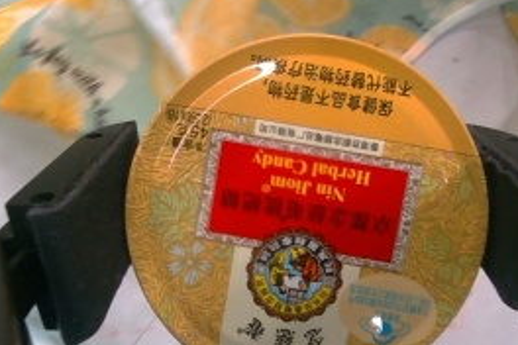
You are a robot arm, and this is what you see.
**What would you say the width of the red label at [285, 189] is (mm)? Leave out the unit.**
13

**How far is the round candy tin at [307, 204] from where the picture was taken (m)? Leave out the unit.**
0.08

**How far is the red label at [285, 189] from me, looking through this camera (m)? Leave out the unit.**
0.08

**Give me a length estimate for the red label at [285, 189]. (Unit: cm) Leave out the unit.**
3

